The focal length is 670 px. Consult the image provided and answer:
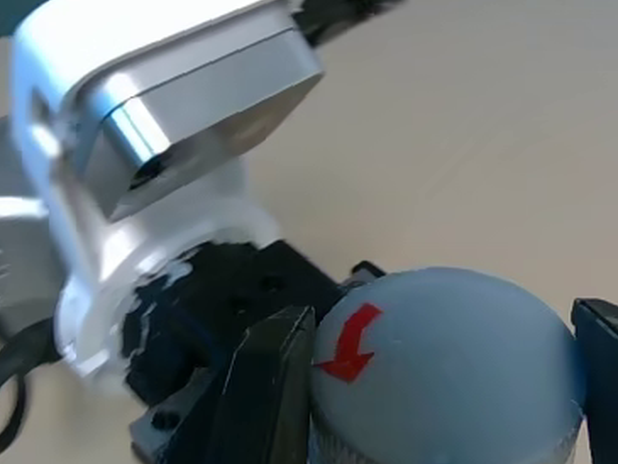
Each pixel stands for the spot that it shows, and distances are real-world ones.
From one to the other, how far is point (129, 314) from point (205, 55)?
0.075 metres

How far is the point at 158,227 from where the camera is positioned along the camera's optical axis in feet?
0.578

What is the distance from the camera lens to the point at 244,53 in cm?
13.3

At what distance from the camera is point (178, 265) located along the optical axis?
178 mm

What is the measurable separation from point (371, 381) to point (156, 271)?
0.269 feet

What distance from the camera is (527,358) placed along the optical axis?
111mm

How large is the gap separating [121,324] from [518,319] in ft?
0.348

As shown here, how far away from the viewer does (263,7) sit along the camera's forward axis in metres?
0.135

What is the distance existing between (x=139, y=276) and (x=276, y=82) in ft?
0.224

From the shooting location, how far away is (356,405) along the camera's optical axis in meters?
0.112

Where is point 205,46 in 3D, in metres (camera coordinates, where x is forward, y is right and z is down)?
(0.130, -0.019, -0.034)

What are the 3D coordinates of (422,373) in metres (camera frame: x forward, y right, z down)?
(0.113, 0.020, 0.024)

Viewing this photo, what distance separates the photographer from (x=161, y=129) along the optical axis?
0.126 metres

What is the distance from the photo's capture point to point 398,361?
0.375 ft

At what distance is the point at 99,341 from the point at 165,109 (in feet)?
0.260

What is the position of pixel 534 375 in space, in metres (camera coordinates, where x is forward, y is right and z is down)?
(0.109, 0.038, 0.024)

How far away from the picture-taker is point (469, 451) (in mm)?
103
